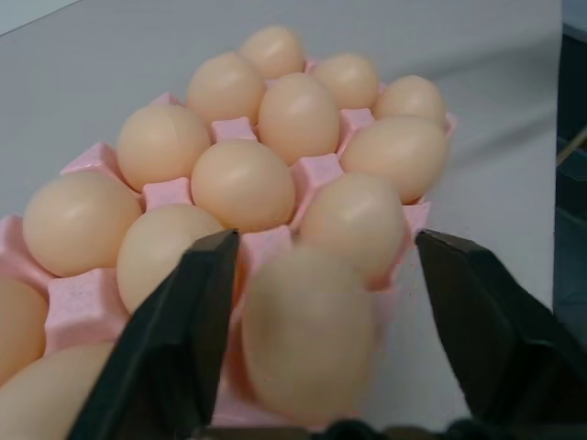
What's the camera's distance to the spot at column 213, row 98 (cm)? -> 16.2 centimeters
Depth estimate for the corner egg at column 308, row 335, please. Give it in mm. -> 93 millimeters
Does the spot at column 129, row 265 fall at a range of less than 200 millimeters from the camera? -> yes
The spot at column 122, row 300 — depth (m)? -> 0.113 meters
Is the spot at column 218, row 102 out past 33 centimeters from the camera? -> no
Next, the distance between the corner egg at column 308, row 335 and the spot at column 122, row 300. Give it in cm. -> 6.1 centimeters
